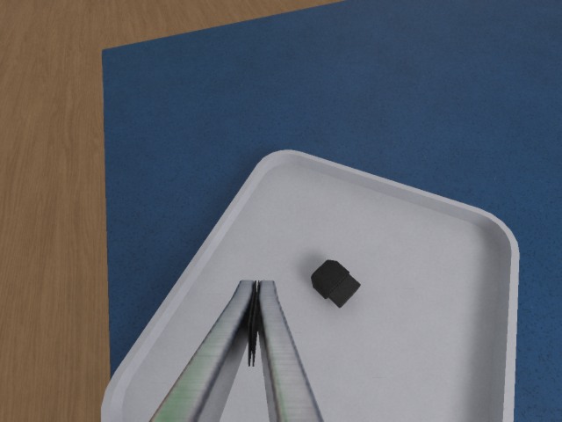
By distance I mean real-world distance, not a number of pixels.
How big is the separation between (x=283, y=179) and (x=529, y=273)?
23.0 centimetres

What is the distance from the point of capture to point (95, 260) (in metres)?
1.26

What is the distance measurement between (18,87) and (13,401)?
6.676 feet

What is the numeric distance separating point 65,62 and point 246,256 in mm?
2730

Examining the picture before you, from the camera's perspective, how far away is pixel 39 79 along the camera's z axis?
2042 mm

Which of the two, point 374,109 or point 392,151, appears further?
point 374,109

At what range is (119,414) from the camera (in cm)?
19.0

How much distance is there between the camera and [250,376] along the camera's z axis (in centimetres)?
20.3

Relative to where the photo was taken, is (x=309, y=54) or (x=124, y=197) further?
(x=309, y=54)

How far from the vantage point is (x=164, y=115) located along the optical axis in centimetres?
36.7

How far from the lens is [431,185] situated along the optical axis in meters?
0.29

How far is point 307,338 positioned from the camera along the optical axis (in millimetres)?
215

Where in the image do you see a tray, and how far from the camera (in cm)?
(368, 348), 21.0 cm

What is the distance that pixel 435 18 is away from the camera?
48.4 centimetres

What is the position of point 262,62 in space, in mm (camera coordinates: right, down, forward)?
(-28, -220, 426)

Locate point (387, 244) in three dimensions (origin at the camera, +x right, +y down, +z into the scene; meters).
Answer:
(0.095, 0.030, 0.255)

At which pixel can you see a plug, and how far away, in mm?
[335, 282], 221 mm

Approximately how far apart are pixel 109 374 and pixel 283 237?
111.4 cm

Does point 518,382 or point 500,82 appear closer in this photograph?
point 518,382
